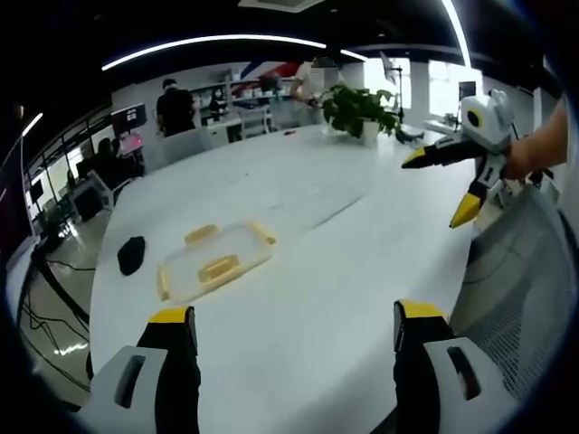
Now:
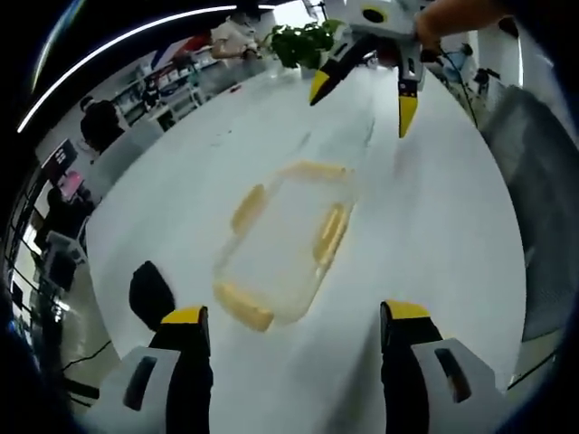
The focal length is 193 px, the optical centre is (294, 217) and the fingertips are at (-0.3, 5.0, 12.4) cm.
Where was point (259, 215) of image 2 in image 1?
[207, 242]
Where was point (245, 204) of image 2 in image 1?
[200, 231]
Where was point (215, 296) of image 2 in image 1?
[156, 274]
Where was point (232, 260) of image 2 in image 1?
[177, 261]
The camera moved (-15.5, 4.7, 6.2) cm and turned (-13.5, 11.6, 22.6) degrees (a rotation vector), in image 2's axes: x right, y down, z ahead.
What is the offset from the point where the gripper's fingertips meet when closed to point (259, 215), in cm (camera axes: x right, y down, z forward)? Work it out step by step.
Match in image 1: (207, 242)
Lens distortion: too large to triangulate
Depth ≈ 22.9 cm
Right of the camera = (x − centre x) × depth / focal length = (259 − 294) × 22.9 / 193 = -4.2 cm
Down from the camera = (y − centre y) × depth / focal length = (215 − 217) × 22.9 / 193 = -0.2 cm
From the fingertips = (right, down, depth) − fingertips = (-4.2, -0.2, 22.9) − (-0.3, 5.0, 12.4) = (-3.9, -5.2, 10.5) cm
Would closing now pinch that exact spot? no
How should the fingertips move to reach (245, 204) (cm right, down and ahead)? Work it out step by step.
Match in image 1: (200, 231)
Lens distortion: too large to triangulate
Depth ≈ 20.0 cm
Right of the camera = (x − centre x) × depth / focal length = (245 − 294) × 20.0 / 193 = -5.1 cm
Down from the camera = (y − centre y) × depth / focal length = (204 − 217) × 20.0 / 193 = -1.3 cm
From the fingertips = (right, down, depth) − fingertips = (-5.1, -1.3, 20.0) − (-0.3, 5.0, 12.4) = (-4.8, -6.3, 7.6) cm
Would closing now pinch that exact spot? no
